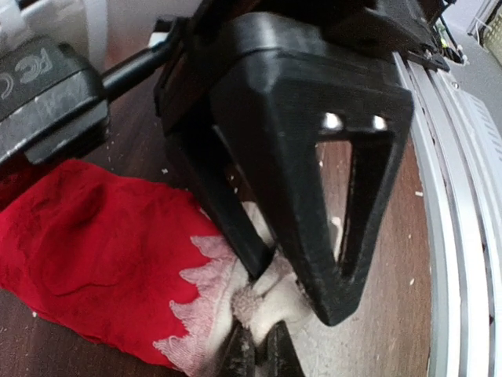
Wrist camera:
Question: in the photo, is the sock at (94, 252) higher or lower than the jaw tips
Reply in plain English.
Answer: The sock at (94, 252) is higher in the photo.

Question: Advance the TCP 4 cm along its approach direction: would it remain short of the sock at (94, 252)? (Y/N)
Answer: N

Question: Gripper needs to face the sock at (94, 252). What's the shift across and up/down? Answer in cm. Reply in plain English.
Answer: To aim the arm at the sock at (94, 252), jog it 7.4 cm to the left and 2.1 cm up.

